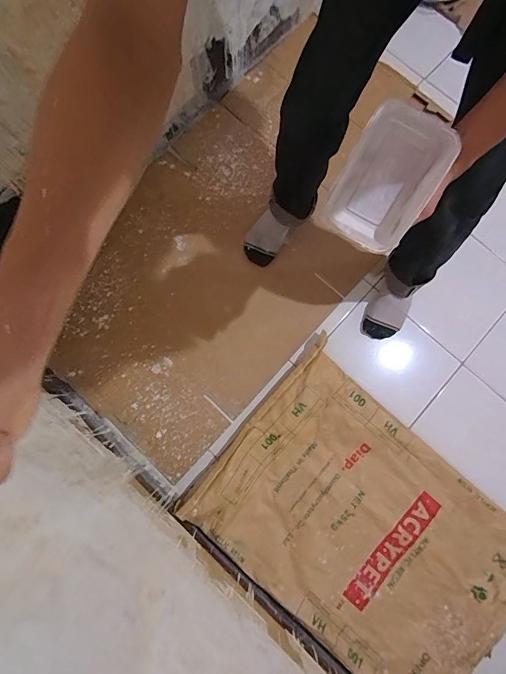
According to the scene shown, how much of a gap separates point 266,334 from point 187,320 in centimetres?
21.1

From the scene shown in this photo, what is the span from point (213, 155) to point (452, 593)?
4.157 ft

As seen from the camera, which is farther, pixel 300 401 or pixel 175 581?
pixel 300 401

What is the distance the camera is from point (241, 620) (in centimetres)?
70.2

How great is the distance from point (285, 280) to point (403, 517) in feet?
2.158

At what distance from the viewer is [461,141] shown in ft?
1.577

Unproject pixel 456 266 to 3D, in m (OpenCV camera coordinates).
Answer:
(0.606, -0.212, 1.150)

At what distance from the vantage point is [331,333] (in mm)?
1021

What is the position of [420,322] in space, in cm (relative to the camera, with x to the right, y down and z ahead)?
(49.7, -4.4, 114.0)

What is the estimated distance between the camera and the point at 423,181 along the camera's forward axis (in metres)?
0.535

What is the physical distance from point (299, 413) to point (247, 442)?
14.5cm

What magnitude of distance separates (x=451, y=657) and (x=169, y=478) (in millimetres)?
757

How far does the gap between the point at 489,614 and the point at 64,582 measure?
942 mm

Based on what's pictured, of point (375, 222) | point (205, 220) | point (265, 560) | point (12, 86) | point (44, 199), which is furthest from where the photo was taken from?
point (205, 220)

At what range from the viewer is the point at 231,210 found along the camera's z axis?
106.9 cm

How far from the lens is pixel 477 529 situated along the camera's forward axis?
0.926 metres

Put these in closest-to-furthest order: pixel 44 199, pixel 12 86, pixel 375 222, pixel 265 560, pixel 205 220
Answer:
pixel 44 199, pixel 375 222, pixel 12 86, pixel 265 560, pixel 205 220

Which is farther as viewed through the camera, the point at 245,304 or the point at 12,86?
the point at 245,304

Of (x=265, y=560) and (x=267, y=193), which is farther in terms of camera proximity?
(x=267, y=193)

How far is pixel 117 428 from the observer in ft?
3.246

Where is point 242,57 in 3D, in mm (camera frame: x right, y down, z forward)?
(-28, -777, 1072)

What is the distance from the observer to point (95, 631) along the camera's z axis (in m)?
0.420

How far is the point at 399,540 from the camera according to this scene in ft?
3.017
